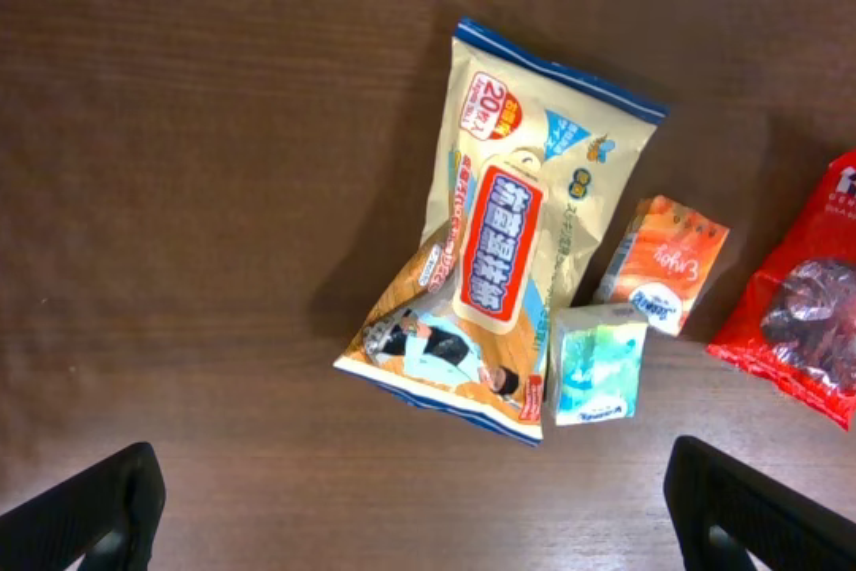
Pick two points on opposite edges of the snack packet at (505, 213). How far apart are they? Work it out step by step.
Real span ≈ 21.7 cm
Edge pixels: (432, 407), (562, 66)
Apparent span = √((562 − 432)² + (407 − 66)²) = 365 px
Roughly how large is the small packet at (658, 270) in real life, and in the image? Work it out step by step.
Real span ≈ 6.9 cm
Edge pixels: (640, 309), (688, 208)
Apparent span = √((688 − 640)² + (309 − 208)²) = 112 px
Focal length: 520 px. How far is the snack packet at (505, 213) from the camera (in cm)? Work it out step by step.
Distance = focal length × real span ÷ apparent span = 520 × 21.7 ÷ 365 = 30.9 cm
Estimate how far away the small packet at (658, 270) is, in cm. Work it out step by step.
Distance = focal length × real span ÷ apparent span = 520 × 6.9 ÷ 112 = 32.0 cm
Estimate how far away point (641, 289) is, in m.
0.317
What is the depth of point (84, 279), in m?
0.316
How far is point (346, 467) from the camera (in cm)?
34.1
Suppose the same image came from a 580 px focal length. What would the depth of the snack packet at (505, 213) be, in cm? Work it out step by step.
Distance = focal length × real span ÷ apparent span = 580 × 21.7 ÷ 365 = 34.5 cm
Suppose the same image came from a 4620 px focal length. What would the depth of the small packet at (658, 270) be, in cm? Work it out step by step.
Distance = focal length × real span ÷ apparent span = 4620 × 6.9 ÷ 112 = 284.6 cm
